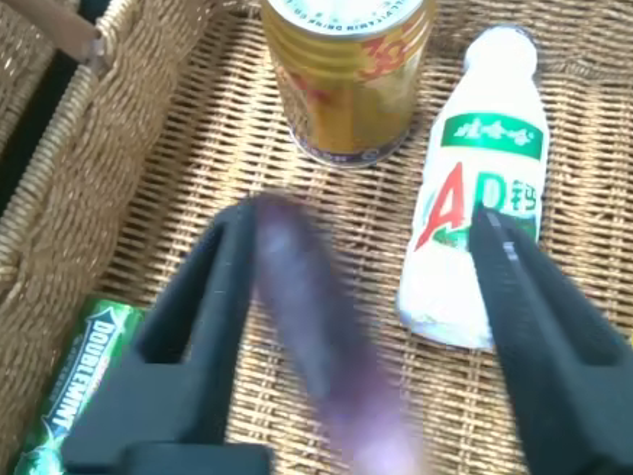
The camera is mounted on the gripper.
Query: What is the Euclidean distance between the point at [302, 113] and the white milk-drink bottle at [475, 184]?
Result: 7.9cm or so.
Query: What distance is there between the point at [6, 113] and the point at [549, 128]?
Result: roughly 28.3cm
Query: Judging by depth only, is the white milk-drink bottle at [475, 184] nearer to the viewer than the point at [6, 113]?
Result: yes
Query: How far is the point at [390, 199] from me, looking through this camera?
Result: It's 23.3cm away.
